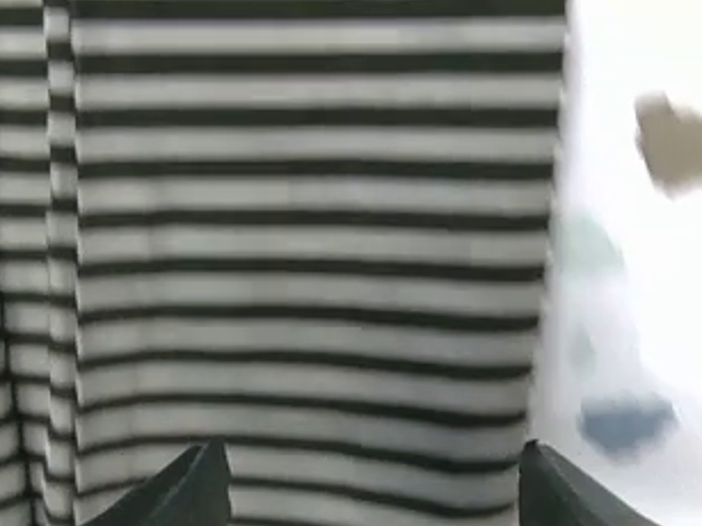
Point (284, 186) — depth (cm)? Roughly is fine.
18 centimetres
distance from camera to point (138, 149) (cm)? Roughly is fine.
19 centimetres
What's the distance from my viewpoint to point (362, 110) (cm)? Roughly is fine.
18 centimetres
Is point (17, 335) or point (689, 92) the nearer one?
point (689, 92)
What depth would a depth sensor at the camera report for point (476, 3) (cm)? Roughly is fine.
17 centimetres
